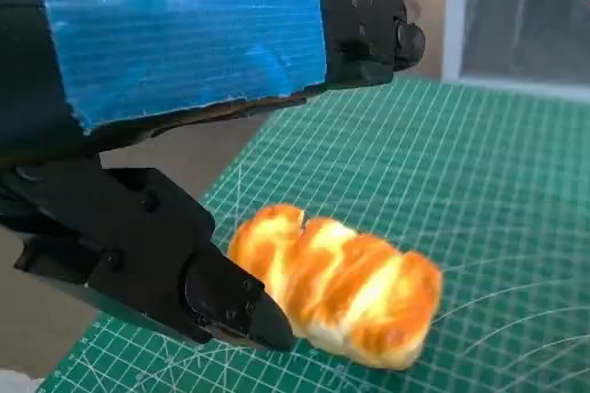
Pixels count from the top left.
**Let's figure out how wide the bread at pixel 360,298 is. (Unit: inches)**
roughly 2.2 in

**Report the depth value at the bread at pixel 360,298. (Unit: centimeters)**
That's 19.7 cm.

